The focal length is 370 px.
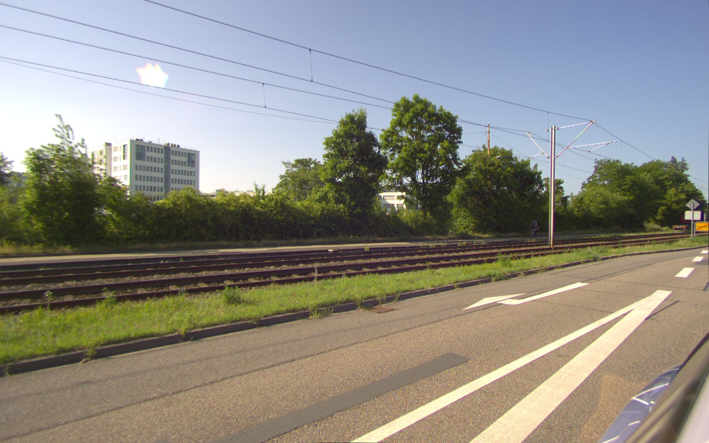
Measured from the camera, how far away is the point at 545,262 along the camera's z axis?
12.4 metres

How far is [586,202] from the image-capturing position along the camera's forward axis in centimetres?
5358

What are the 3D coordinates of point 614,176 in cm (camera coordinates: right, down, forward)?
(4431, -656, 6135)

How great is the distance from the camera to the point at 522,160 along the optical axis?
41.1m

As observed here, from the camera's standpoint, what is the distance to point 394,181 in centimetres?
3300

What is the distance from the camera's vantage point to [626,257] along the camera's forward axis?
15.1 m

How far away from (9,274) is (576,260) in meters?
17.8

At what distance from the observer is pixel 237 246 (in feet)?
66.8

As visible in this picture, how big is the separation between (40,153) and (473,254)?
1966cm

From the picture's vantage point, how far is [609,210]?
53.0m

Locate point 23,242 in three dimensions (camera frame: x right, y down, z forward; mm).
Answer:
(-14358, 1073, 16126)

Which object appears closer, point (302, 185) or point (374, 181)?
point (374, 181)

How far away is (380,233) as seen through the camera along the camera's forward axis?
28.4m

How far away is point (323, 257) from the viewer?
15.6 m

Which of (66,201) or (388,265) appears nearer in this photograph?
(388,265)

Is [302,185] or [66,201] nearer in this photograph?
[66,201]

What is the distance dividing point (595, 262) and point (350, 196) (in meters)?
16.1

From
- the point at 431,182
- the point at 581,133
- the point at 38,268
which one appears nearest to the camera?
the point at 38,268

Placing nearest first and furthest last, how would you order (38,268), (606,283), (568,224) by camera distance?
(606,283)
(38,268)
(568,224)

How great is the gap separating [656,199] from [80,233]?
280 feet

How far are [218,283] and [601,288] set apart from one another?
360 inches

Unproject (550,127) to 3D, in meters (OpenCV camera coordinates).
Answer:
(12.65, -5.42, 23.06)

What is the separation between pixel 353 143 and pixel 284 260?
13.2m
